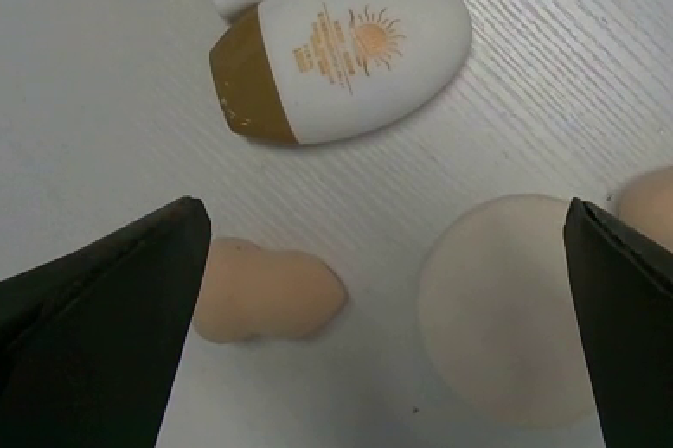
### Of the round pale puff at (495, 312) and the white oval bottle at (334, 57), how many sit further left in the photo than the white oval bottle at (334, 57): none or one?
None.

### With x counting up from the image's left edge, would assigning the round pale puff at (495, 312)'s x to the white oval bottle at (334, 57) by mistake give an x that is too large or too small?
Too large.

